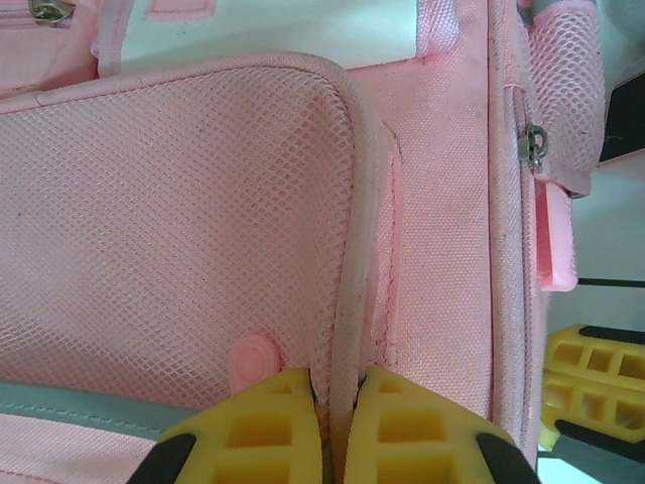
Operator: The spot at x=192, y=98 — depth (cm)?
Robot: 9.2 cm.
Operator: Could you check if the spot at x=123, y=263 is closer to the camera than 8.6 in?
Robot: Yes.
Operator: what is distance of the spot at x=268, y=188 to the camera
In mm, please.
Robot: 90 mm.
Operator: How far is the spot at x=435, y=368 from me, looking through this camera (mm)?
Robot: 98 mm.
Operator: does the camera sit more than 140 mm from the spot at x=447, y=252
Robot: No.
